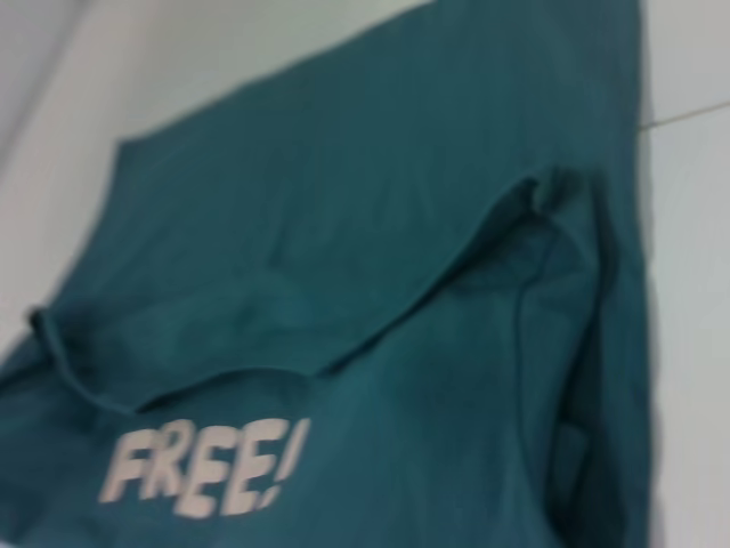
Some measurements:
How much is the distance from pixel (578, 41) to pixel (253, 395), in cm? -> 29.3 cm
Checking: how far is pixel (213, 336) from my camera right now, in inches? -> 19.1 in
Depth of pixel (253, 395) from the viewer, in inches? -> 17.0 in
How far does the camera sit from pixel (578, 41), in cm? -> 42.0 cm
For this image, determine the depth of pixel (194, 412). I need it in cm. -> 45.6 cm
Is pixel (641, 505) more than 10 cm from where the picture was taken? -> yes
